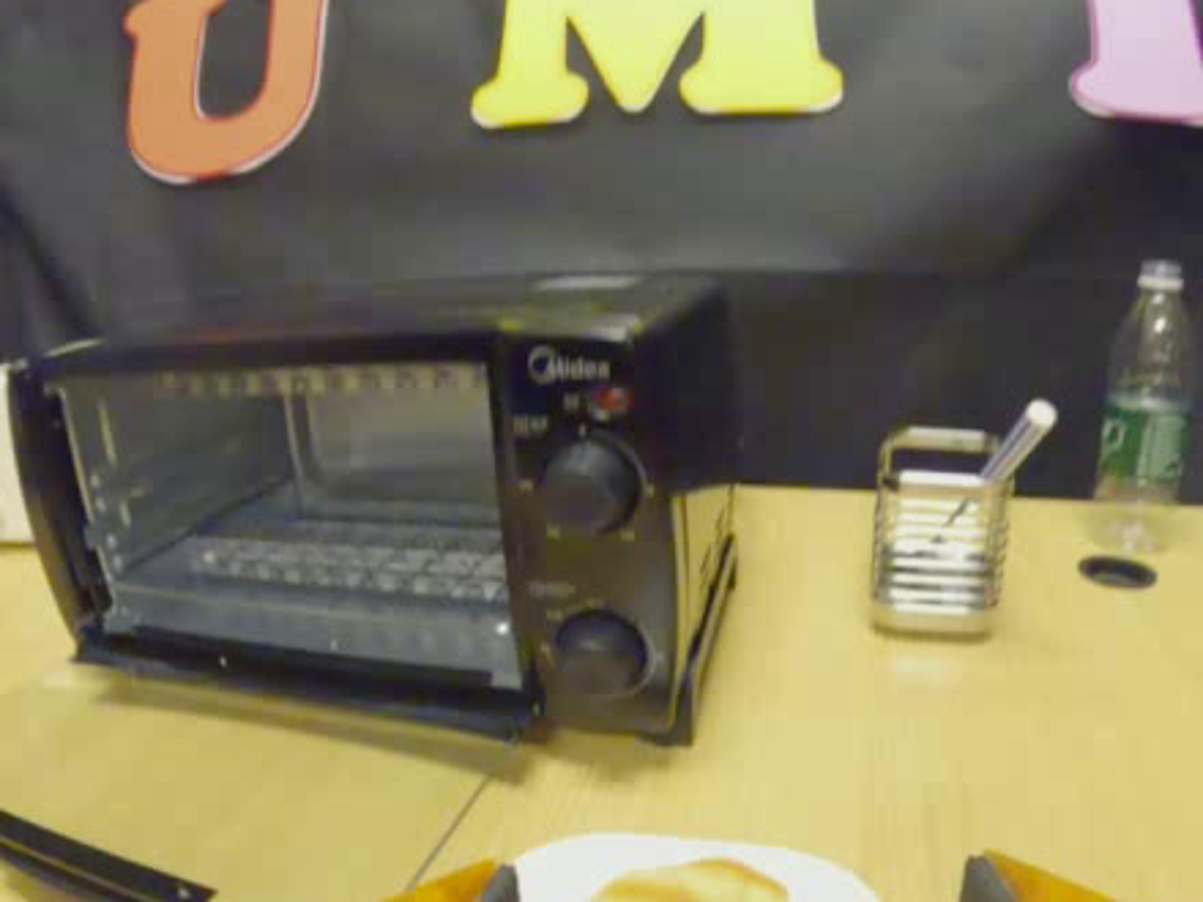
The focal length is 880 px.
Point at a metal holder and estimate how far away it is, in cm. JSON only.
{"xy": [947, 509], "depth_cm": 49.6}
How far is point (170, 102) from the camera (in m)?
0.752
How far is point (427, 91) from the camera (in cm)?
74.1
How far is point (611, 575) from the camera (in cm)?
33.8
